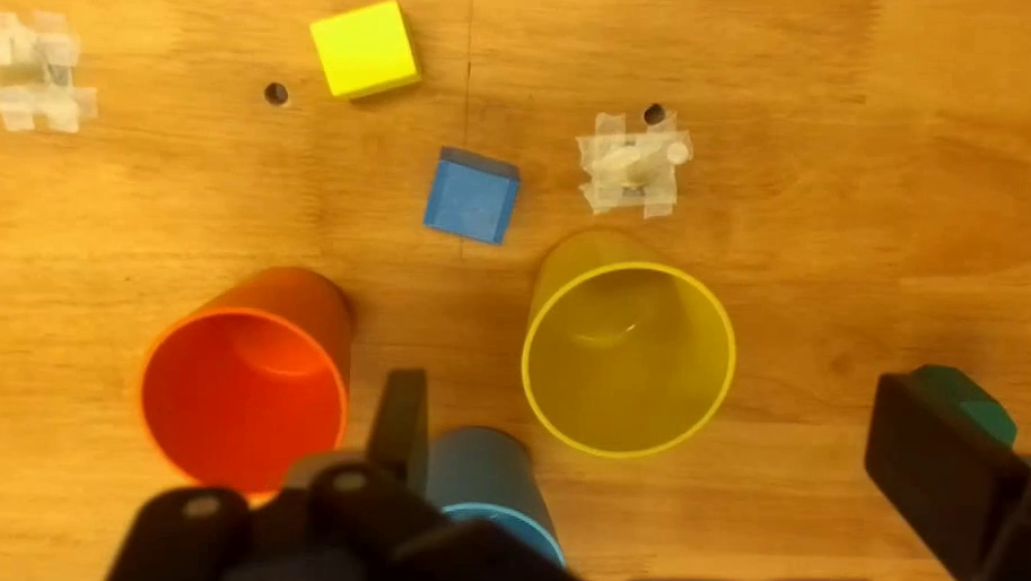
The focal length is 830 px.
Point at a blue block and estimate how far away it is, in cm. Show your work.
Location: (473, 194)
Edge pixels: (432, 185), (513, 207)
Size in the image = √((513 - 432)² + (207 - 185)²) = 84 px
Actual size ≈ 3.4 cm
Distance = focal length · actual size / size in the image = 830 · 3.4 / 84 = 33.6 cm
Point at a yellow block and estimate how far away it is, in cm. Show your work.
Location: (365, 49)
Edge pixels: (321, 64), (409, 39)
Size in the image = √((409 - 321)² + (64 - 39)²) = 91 px
Actual size ≈ 3.5 cm
Distance = focal length · actual size / size in the image = 830 · 3.5 / 91 = 31.9 cm
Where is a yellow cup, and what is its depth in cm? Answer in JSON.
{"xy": [628, 361], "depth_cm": 37.1}
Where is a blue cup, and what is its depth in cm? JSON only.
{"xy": [488, 471], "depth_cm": 35.5}
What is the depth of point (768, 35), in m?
0.34
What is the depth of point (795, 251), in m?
0.38
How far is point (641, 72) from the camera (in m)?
0.35
